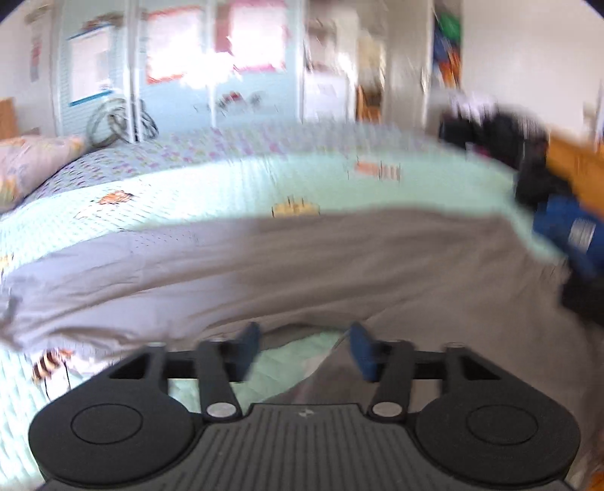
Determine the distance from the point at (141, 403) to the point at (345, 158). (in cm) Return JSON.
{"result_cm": 69.0}

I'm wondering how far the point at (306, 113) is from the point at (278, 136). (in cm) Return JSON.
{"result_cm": 139.7}

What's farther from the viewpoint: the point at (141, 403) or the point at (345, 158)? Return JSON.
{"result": "point at (345, 158)"}

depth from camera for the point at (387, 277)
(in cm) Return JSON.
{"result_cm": 26.1}

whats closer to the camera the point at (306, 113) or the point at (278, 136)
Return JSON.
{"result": "point at (278, 136)"}

